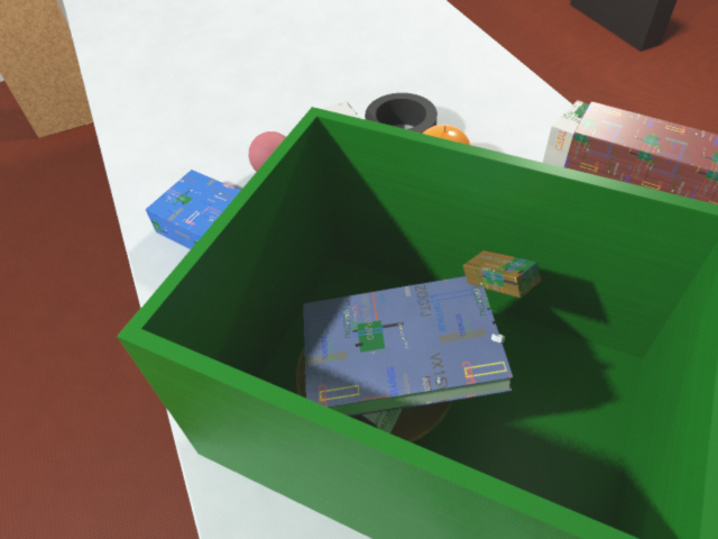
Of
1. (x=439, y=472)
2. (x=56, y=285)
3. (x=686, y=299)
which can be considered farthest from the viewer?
(x=56, y=285)

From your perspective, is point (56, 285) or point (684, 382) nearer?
point (684, 382)

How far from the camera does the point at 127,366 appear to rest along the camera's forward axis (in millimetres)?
1656

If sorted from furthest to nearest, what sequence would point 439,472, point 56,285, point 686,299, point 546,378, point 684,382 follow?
point 56,285 → point 546,378 → point 686,299 → point 684,382 → point 439,472

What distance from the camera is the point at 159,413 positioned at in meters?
1.556

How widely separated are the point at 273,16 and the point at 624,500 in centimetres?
105.1

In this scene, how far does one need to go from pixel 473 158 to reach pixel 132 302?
1.526 meters

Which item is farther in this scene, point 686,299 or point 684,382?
point 686,299

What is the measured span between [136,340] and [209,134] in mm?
583

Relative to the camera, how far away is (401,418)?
59.3 cm

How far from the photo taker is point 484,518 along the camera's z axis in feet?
1.184

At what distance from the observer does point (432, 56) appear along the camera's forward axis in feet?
3.401

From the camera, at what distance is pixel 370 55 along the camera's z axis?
1050 mm

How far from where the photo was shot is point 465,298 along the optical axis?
0.551m

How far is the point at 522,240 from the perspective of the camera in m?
0.576

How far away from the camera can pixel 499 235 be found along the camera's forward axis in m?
0.584

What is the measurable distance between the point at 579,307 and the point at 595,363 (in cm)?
6.8

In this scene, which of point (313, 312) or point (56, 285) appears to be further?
point (56, 285)

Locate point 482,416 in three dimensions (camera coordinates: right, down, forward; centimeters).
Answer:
(12.8, 15.1, 59.4)

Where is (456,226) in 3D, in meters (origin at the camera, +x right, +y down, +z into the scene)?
(0.101, -0.045, 0.603)

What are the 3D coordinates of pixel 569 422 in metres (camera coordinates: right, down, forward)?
(0.214, 0.155, 0.585)

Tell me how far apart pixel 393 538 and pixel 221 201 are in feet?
1.523

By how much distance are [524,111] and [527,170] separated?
0.455 m
